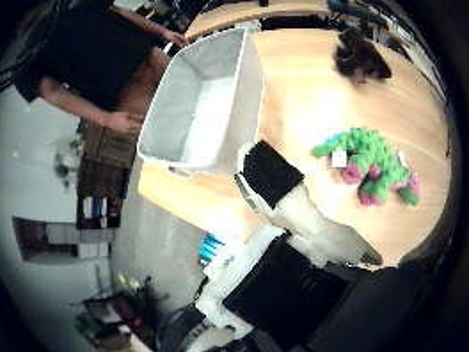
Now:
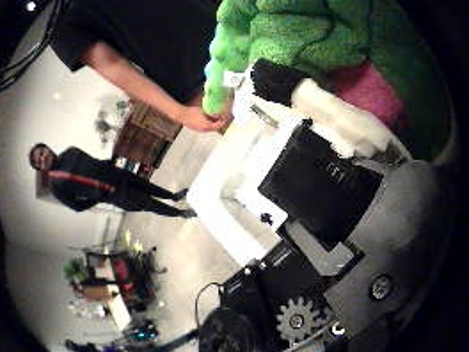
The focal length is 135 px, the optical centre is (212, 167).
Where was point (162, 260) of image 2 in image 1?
[161, 287]
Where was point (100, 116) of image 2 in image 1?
[57, 160]
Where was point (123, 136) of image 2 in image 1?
[83, 174]
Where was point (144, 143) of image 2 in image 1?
[105, 176]
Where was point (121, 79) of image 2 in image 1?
[64, 99]
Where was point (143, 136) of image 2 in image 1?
[101, 169]
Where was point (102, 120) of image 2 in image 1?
[60, 163]
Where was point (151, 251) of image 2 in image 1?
[147, 282]
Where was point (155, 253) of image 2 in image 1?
[151, 283]
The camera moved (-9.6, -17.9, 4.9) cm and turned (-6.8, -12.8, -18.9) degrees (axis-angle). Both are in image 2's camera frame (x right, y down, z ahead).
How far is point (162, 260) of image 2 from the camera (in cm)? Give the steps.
Match in image 1: (161, 287)
Lens distortion: too large to triangulate
Depth ≈ 167.9 cm
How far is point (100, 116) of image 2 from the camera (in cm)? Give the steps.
Match in image 1: (57, 160)
Lens distortion: too large to triangulate
Depth ≈ 154.9 cm
